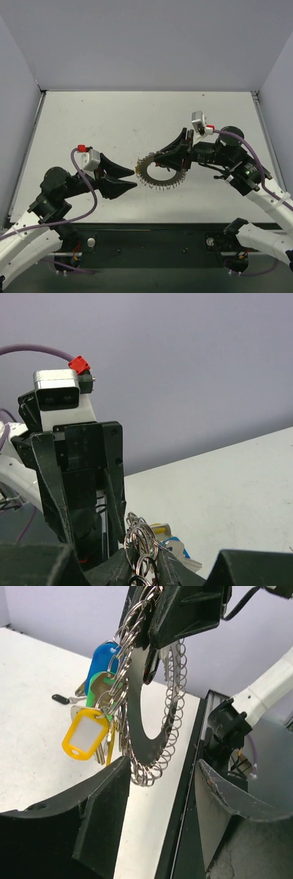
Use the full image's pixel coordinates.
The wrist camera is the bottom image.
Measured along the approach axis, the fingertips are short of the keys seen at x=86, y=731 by 14 mm.
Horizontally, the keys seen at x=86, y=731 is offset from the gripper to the left.
